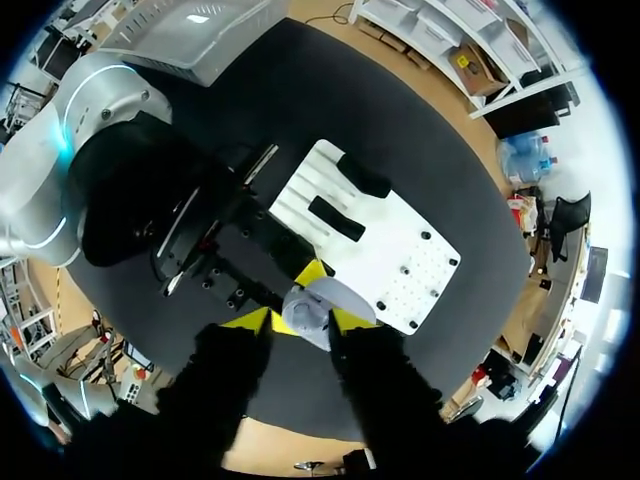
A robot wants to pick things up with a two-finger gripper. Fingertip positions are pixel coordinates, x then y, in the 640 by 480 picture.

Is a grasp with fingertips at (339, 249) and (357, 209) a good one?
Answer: Yes

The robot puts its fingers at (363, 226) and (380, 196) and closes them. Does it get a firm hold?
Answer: No

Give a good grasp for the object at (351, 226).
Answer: [[322, 233], [342, 203]]

